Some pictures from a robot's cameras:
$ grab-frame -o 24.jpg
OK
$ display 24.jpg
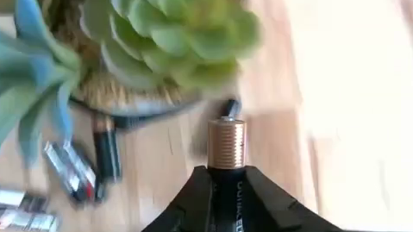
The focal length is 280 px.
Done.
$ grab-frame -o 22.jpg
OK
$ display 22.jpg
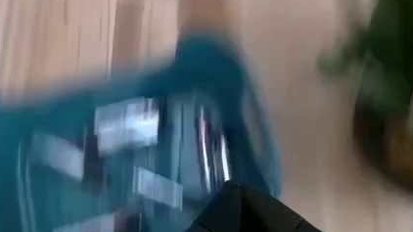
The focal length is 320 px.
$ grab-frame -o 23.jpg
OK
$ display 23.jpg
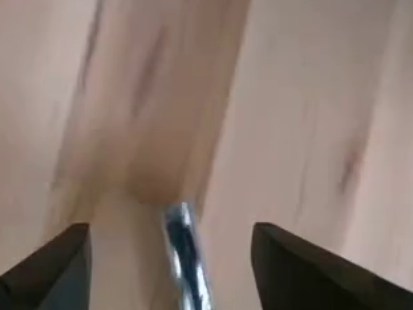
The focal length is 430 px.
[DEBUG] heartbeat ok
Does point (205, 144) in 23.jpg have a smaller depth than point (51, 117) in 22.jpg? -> Yes.
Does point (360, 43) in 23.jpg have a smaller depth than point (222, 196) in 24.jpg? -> No.
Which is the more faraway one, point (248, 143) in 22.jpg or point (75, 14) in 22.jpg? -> Point (75, 14) in 22.jpg.
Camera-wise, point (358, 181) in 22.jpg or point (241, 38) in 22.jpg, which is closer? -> Point (358, 181) in 22.jpg.
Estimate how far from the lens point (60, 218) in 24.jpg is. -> 17 centimeters.
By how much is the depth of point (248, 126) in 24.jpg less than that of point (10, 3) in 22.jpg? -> 6 centimeters.
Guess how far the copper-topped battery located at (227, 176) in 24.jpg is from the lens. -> 9 centimeters.
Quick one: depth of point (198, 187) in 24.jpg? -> 8 centimeters.
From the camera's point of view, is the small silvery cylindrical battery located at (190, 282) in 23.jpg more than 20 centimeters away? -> No.
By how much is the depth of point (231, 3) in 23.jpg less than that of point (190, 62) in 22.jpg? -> 9 centimeters.
